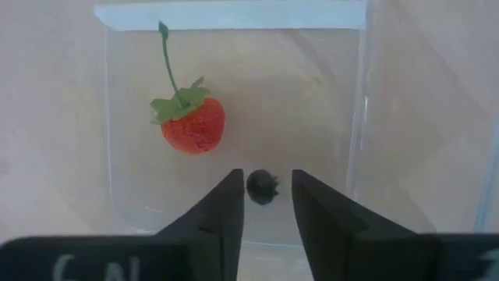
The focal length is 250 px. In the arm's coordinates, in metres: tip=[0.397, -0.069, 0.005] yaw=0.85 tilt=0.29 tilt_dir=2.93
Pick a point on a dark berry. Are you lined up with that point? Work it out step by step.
Dark berry: at (262, 186)
Spot straight below the gripper: (274, 174)
Gap right in the picture ≈ -0.006 m
Gap up in the picture ≈ -0.005 m
Picture right, in the arm's axes = (cos(yaw), sin(yaw)) = (cos(0.85), sin(0.85)) = (0.660, 0.751)
Picture up, in the arm's axes = (-sin(yaw), cos(yaw)) = (-0.751, 0.660)
Move = gap right · picture right + gap up · picture up = -0.006 · (0.660, 0.751) + (-0.005) · (-0.751, 0.660) = (0.000, -0.008) m
Goal = tip + move = (0.397, -0.069) + (0.000, -0.008) = (0.397, -0.077) m
Length of the move = √(0.000² + (-0.008)²) = 0.008 m
Lined up (within 0.02 m)? 0.008 < 0.02, so yes
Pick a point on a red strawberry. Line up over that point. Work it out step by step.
Red strawberry: at (193, 124)
Spot straight below the gripper: (274, 174)
Gap right in the picture ≈ -0.035 m
Gap up in the picture ≈ 0.025 m
Picture right, in the arm's axes = (cos(yaw), sin(yaw)) = (cos(0.85), sin(0.85)) = (0.660, 0.751)
Picture up, in the arm's axes = (-sin(yaw), cos(yaw)) = (-0.751, 0.660)
Move = gap right · picture right + gap up · picture up = -0.035 · (0.660, 0.751) + 0.025 · (-0.751, 0.660) = (-0.042, -0.010) m
Goal = tip + move = (0.397, -0.069) + (-0.042, -0.010) = (0.355, -0.079) m
Length of the move = √((-0.042)² + (-0.010)²) = 0.043 m
Lined up already (within 0.02 m)? 0.043 ≥ 0.02, so no
